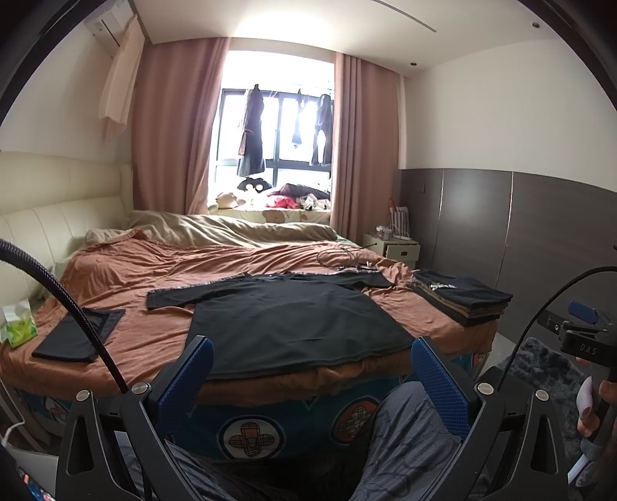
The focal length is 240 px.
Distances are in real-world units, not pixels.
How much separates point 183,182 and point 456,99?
7.766 feet

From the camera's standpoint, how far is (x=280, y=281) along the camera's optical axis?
94.1 cm

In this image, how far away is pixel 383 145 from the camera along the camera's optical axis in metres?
1.989

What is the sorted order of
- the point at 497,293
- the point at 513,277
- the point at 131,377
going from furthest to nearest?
the point at 513,277
the point at 497,293
the point at 131,377

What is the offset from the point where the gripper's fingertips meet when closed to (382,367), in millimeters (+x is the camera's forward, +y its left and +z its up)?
(353, -163, -189)

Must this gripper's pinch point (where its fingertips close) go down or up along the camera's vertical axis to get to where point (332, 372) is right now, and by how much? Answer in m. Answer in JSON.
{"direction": "down", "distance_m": 0.174}

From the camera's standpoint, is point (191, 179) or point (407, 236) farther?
point (407, 236)

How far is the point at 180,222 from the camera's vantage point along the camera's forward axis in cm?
135.7

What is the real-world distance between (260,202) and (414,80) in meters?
2.056

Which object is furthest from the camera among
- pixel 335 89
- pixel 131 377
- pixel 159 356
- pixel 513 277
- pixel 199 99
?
pixel 335 89

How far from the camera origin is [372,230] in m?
2.201

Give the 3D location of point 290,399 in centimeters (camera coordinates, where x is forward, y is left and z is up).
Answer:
(42.6, 4.0, -26.5)

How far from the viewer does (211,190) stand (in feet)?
6.145

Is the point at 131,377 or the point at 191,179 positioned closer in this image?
the point at 131,377

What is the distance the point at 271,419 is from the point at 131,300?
616 millimetres

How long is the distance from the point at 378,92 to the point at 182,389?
2.595 meters

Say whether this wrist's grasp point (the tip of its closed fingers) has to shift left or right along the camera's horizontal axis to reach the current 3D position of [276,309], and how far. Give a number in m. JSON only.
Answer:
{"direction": "left", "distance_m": 0.100}

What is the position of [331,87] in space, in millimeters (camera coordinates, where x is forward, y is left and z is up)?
(2018, -226, 1946)

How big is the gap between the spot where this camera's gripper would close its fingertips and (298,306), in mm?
589

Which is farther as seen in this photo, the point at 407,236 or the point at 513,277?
the point at 407,236

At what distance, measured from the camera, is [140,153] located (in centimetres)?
140.4

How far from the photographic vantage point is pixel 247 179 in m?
2.127

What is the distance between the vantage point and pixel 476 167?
1.325 meters

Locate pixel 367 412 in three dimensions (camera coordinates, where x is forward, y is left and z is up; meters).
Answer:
(0.517, -0.148, -0.371)

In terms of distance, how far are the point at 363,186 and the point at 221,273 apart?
157.2 cm

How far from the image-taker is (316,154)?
7.464 feet

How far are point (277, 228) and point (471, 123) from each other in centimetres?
171.5
